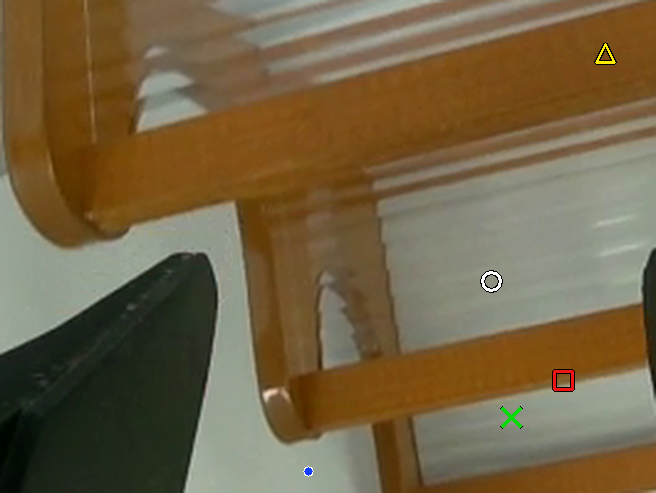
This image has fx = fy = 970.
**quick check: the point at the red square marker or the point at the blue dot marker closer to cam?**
The point at the red square marker is nearer the lens.

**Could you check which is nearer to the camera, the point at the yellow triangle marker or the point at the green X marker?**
The point at the yellow triangle marker, I think.

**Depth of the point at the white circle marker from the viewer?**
I'd estimate 484 millimetres.

